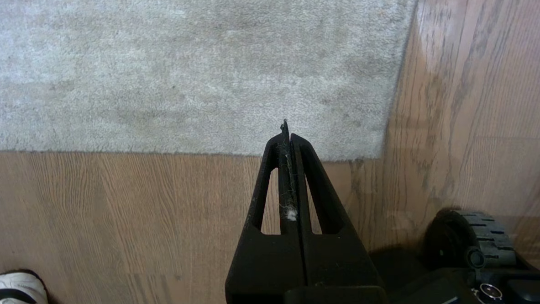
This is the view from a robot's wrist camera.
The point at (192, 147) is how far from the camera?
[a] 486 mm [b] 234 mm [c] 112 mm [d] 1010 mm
a
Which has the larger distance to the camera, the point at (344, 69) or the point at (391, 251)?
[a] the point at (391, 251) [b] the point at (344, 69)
a
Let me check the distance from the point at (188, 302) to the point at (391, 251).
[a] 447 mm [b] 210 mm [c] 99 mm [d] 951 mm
a
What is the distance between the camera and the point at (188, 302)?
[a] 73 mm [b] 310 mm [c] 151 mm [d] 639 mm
d
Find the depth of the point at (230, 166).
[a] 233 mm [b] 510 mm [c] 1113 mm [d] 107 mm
b
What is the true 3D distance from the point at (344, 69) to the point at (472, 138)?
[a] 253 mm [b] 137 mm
a
